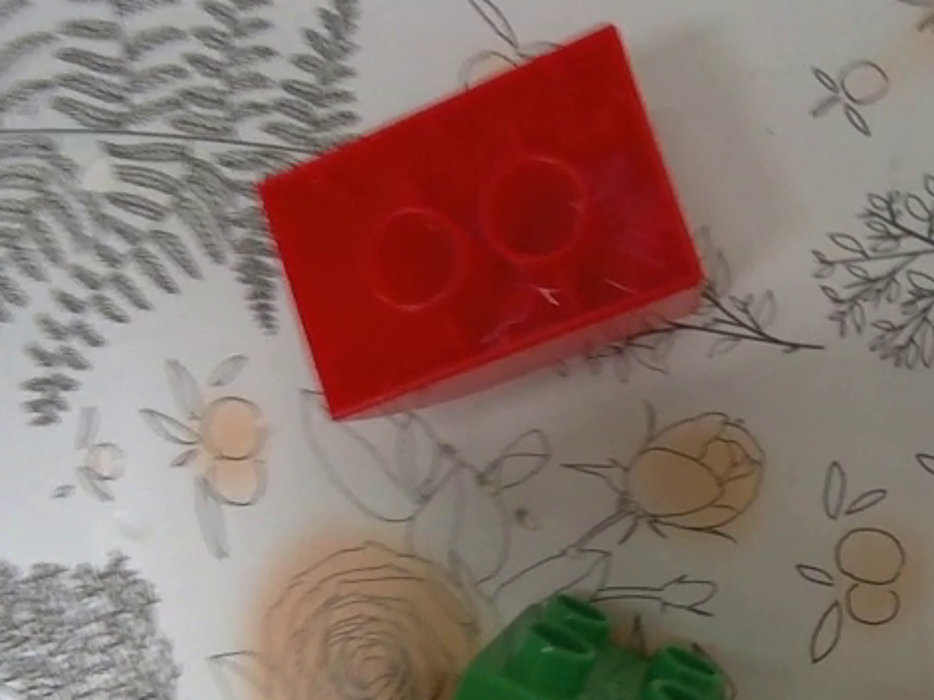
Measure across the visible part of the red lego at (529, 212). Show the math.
Real size ≈ 4.7 cm
Opposite edges: (293, 297), (663, 165)
Size in pixels = sqrt((663 - 293)^2 + (297 - 165)^2) = 393 px
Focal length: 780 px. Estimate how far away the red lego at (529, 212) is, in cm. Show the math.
Depth = focal length * real size / size in pixels = 780 * 4.7 / 393 = 9.3 cm
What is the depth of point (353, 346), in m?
0.095
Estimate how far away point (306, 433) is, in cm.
12.1
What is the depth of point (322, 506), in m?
0.121
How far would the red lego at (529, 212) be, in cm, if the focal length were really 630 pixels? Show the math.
Depth = focal length * real size / size in pixels = 630 * 4.7 / 393 = 7.5 cm
